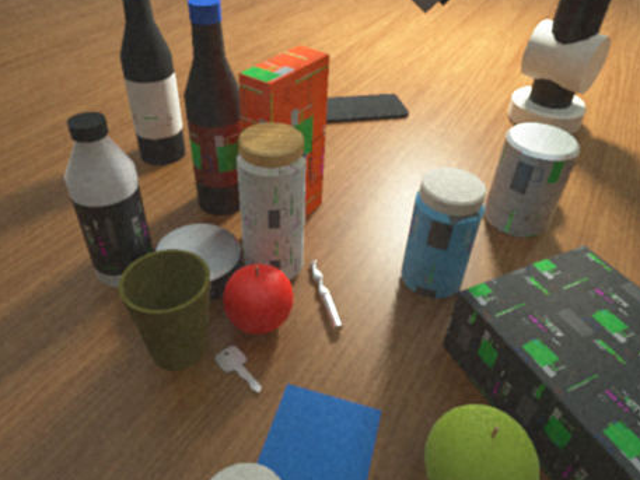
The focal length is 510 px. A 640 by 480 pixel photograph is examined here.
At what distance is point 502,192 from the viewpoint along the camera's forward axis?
1.839ft

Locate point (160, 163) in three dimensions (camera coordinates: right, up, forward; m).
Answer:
(-0.210, 0.101, 0.662)

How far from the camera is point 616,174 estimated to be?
69.2cm

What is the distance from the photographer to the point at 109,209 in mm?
441

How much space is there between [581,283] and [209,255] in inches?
12.97

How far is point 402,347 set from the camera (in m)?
0.461

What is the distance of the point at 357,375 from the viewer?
438mm

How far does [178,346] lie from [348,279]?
0.613 ft

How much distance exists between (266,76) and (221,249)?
170mm

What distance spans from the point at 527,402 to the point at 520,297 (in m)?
0.081

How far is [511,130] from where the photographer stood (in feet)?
1.786

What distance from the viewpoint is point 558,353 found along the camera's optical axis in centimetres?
37.5

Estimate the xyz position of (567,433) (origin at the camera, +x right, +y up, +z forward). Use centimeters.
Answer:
(16.4, -12.8, 34.9)

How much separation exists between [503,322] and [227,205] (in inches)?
12.84

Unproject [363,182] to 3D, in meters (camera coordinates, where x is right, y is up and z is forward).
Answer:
(0.055, 0.074, 0.653)

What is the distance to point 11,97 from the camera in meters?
0.794

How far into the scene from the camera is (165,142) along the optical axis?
2.116ft
